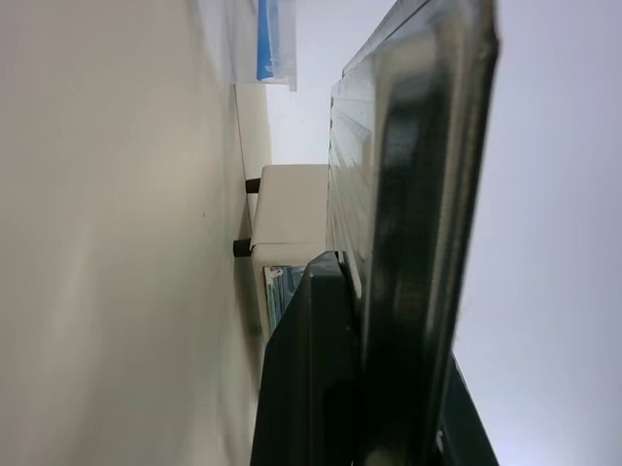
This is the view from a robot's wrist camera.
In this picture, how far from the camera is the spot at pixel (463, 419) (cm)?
6.2 cm from the camera.
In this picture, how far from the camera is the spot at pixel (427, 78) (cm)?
5.0 cm from the camera.
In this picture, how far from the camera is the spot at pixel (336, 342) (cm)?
6.1 cm from the camera.
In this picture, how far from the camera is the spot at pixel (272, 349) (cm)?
6.4 cm from the camera.
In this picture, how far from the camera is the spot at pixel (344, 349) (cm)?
6.1 cm from the camera.
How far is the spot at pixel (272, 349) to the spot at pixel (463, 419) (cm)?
Straight line: 3.4 cm.
